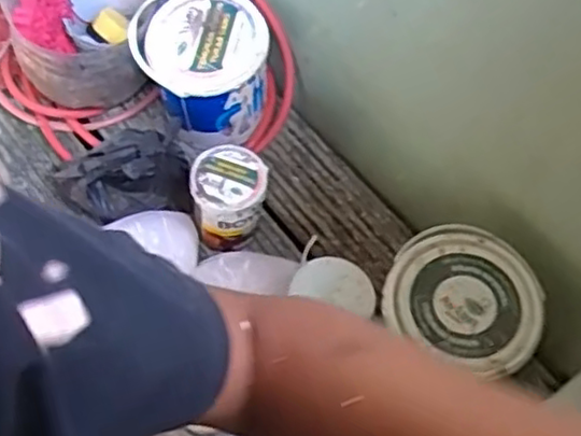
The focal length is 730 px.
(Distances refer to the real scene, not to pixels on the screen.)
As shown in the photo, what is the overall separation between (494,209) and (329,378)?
78.8cm

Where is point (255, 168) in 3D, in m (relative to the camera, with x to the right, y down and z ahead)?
(-0.053, -0.073, 1.080)

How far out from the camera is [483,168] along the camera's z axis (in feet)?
3.370

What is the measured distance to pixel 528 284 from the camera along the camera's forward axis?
3.170 ft

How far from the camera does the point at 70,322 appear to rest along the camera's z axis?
0.253 meters

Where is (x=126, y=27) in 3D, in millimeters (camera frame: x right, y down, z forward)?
(-263, -306, 1138)

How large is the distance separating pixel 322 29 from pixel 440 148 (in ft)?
0.820

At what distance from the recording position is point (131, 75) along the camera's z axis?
47.18 inches

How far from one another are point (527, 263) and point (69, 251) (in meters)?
0.851

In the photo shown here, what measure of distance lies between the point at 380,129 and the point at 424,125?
0.094m

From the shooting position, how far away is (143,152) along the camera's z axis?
1.048m

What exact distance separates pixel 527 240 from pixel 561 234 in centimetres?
5.7

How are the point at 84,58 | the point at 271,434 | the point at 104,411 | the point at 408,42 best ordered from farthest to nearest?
1. the point at 84,58
2. the point at 408,42
3. the point at 271,434
4. the point at 104,411

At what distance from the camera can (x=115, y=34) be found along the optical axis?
115.4cm

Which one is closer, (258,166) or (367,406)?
(367,406)

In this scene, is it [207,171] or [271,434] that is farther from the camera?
[207,171]

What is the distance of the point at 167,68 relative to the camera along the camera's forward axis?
1.096m

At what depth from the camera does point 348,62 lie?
110.4 centimetres

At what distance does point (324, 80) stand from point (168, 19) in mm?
269

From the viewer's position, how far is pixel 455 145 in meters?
1.045

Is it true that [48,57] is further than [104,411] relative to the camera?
Yes

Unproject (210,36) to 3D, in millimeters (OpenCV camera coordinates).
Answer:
(-125, -282, 1117)

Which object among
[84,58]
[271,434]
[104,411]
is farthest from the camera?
[84,58]
